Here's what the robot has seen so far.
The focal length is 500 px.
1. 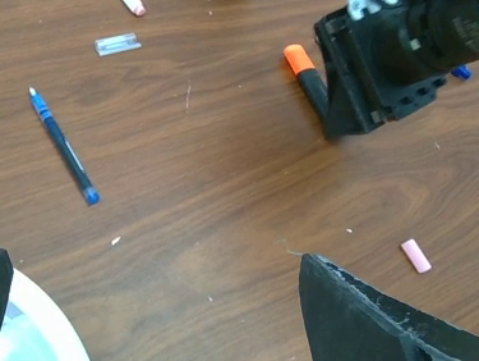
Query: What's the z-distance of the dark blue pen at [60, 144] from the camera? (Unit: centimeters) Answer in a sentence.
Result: In camera coordinates, the dark blue pen at [60, 144] has a depth of 40.1 cm.
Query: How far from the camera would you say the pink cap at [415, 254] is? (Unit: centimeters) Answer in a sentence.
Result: From where the picture was taken, the pink cap at [415, 254] is about 47.2 cm away.
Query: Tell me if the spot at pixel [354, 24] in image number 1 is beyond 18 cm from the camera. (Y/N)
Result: Y
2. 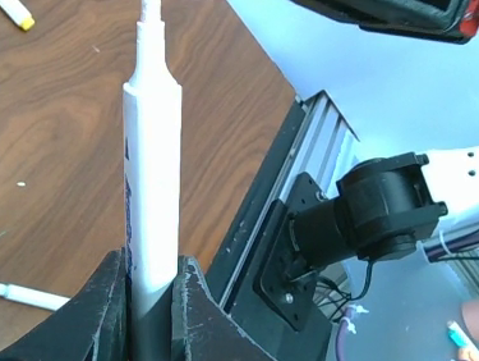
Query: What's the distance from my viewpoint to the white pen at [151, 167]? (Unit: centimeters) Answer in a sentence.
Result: From the lens, the white pen at [151, 167] is about 10.4 cm away.
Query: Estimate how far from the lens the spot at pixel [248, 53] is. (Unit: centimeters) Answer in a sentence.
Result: The spot at pixel [248, 53] has a depth from the camera of 65.8 cm.
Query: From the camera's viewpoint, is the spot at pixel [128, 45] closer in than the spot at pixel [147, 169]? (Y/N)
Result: N
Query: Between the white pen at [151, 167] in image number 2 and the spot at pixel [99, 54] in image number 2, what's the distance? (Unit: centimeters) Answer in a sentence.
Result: The distance from the white pen at [151, 167] in image number 2 to the spot at pixel [99, 54] in image number 2 is 36.8 cm.
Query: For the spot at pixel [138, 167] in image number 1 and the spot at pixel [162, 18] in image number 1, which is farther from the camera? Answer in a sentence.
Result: As for the spot at pixel [138, 167] in image number 1 and the spot at pixel [162, 18] in image number 1, the farther away is the spot at pixel [162, 18] in image number 1.
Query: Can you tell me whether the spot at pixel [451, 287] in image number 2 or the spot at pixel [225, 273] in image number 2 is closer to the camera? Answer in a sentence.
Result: Comparing the spot at pixel [451, 287] in image number 2 and the spot at pixel [225, 273] in image number 2, the smaller distance from the camera belongs to the spot at pixel [225, 273] in image number 2.
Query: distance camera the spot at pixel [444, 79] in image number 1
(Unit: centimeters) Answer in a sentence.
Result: Relative to the camera, the spot at pixel [444, 79] in image number 1 sits at a depth of 42.9 cm.
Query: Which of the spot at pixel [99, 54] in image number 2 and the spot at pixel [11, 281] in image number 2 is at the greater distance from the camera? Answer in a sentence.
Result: Of the spot at pixel [99, 54] in image number 2 and the spot at pixel [11, 281] in image number 2, the more remote from the camera is the spot at pixel [99, 54] in image number 2.
